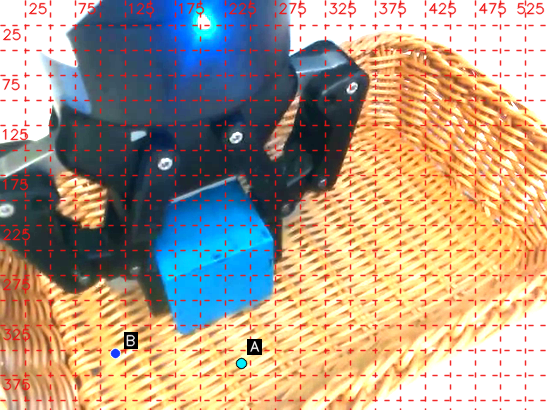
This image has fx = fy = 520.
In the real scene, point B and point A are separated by 6.1 centimeters, point to point.
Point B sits 25.1 centimeters from the camera.
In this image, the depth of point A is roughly 24.7 centimeters.
